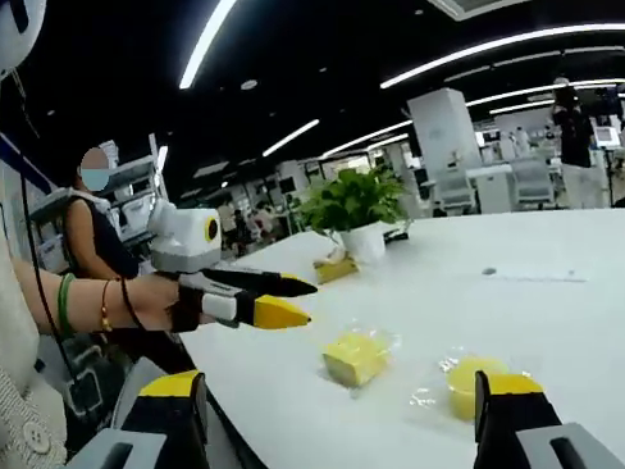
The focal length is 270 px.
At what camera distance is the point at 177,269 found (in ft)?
0.827

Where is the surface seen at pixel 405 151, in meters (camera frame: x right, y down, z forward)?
(1.938, -1.800, 5.354)

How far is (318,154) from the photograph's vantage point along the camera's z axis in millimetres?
5569

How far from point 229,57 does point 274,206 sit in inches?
143.79

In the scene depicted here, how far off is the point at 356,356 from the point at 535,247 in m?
0.586

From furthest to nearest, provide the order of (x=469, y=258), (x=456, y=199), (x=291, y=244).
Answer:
(x=456, y=199) > (x=291, y=244) > (x=469, y=258)

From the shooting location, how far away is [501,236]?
721mm

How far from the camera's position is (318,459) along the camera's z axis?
0.241m

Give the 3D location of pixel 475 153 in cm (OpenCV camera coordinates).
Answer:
(331.9, -177.4, 469.8)

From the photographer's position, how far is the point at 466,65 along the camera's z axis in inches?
148.49

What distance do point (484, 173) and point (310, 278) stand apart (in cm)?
281.1

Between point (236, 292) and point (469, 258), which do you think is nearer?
point (236, 292)

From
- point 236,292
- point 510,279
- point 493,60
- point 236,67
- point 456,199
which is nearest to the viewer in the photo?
point 236,292

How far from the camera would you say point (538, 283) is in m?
0.400

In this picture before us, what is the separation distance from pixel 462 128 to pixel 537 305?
554.6cm

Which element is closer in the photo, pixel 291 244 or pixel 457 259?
pixel 457 259

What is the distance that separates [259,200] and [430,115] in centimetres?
408.0

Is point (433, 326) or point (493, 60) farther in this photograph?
point (493, 60)

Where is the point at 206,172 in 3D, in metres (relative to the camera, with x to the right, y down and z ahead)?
(-2.322, -1.379, 5.512)

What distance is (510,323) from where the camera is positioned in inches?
13.46

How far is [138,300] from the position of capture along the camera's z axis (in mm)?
246

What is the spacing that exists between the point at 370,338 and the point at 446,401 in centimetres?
16.8

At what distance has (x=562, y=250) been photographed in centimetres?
46.7
